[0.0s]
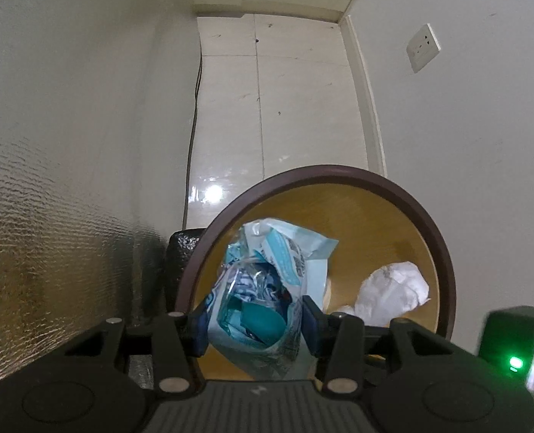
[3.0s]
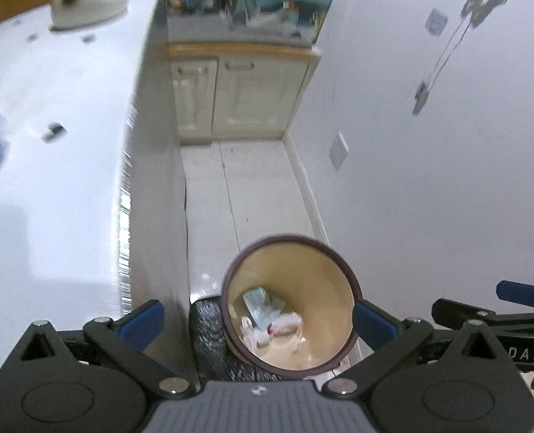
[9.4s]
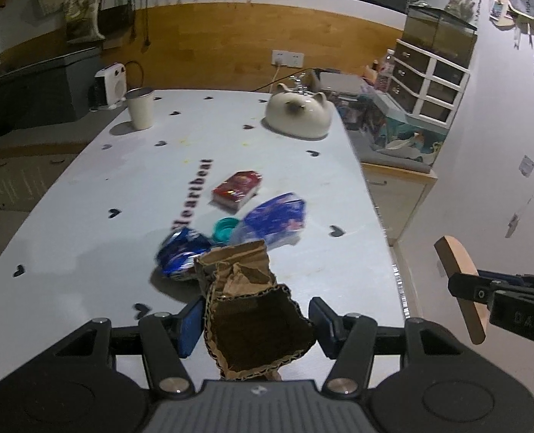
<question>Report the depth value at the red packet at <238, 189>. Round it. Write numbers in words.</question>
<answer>forty-nine centimetres</answer>
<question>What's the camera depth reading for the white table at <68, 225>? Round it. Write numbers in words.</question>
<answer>forty-three centimetres</answer>
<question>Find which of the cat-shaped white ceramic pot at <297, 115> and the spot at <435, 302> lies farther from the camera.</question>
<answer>the spot at <435, 302></answer>
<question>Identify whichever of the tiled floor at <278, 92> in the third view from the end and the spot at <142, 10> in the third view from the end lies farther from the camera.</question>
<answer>the tiled floor at <278, 92> in the third view from the end</answer>
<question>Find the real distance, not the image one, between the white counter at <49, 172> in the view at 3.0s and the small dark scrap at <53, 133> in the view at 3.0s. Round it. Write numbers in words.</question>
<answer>six centimetres</answer>
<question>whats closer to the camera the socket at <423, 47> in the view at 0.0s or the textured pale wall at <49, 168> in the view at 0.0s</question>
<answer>the textured pale wall</answer>
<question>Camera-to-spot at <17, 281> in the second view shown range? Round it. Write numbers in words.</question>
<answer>sixteen centimetres</answer>
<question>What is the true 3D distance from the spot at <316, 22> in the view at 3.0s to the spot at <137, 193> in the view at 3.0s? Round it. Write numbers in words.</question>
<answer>ninety-six centimetres</answer>
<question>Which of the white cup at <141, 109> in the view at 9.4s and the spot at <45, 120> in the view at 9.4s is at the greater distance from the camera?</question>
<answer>the spot at <45, 120> in the view at 9.4s</answer>
